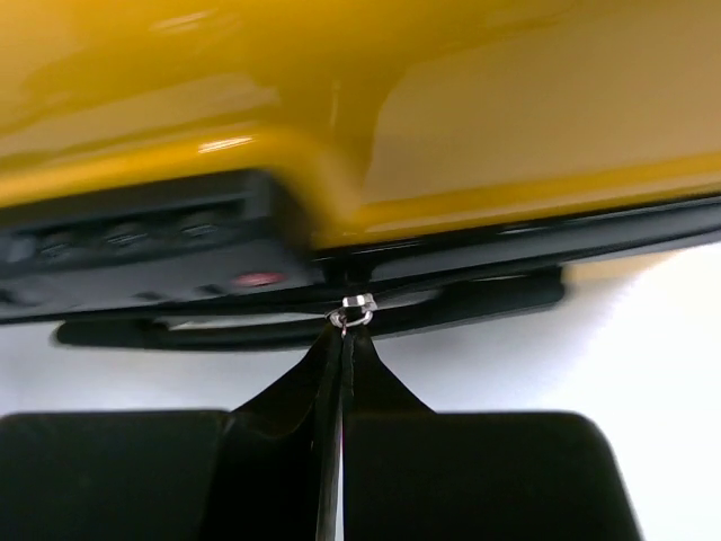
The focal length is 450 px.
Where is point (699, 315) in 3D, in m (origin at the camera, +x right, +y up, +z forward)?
(0.167, -0.020, 0.218)

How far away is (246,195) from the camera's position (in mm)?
77

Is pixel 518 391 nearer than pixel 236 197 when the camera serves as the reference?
No

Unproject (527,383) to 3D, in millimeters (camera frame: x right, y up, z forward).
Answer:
(86, -57, 230)

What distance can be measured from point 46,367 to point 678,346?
1.279 feet

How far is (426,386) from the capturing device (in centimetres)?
24.2

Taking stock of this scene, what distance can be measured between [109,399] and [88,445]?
11.99 inches

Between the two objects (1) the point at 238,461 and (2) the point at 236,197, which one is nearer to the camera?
(1) the point at 238,461

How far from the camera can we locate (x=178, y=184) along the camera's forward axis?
7.8 cm

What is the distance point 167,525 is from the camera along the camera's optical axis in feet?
0.09

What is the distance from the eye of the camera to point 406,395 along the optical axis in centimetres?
8.5

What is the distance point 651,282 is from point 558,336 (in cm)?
5.4

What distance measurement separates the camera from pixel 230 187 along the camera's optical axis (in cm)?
7.7

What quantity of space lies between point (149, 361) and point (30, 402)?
0.319 ft

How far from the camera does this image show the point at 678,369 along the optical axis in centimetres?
21.5

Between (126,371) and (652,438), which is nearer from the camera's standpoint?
(652,438)

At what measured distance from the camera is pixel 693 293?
22.1 cm
